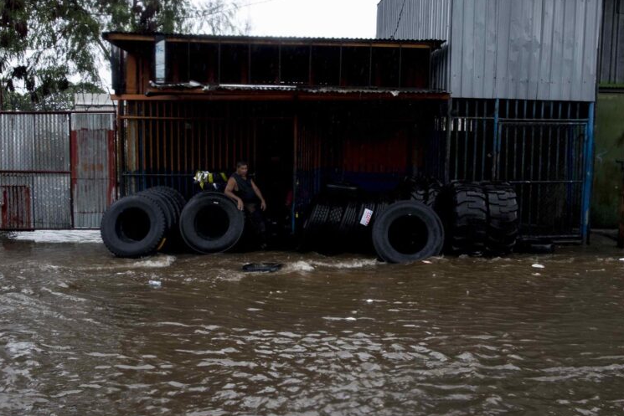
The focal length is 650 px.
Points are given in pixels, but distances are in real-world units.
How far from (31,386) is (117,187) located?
825cm

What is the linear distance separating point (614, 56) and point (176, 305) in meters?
10.5

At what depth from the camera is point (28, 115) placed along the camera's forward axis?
1283 cm

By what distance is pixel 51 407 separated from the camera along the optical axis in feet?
14.4

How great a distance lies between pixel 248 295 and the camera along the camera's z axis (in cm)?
795

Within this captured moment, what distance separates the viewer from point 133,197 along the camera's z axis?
11.0 meters

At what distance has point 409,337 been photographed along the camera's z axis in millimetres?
6130

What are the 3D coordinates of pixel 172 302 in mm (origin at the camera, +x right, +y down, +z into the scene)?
(-1648, 1116, 7559)

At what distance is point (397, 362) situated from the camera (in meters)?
5.37

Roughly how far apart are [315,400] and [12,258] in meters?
7.71

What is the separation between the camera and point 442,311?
23.5ft

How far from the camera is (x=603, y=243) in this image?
40.9 feet

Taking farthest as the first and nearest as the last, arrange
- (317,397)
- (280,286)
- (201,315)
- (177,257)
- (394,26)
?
(394,26) > (177,257) > (280,286) > (201,315) > (317,397)

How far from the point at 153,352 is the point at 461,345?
9.09 feet

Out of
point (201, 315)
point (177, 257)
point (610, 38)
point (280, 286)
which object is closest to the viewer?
point (201, 315)

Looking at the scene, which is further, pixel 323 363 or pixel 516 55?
pixel 516 55

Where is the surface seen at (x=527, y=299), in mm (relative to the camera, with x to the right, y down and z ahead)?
(2602, 1107, 7814)

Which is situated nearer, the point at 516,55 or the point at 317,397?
the point at 317,397

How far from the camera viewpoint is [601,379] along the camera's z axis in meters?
5.00

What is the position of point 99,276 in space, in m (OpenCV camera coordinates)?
(-3.01, 0.97, 9.08)

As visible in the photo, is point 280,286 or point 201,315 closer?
point 201,315

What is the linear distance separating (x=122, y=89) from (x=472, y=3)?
6.94 m

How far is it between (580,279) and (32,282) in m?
7.53
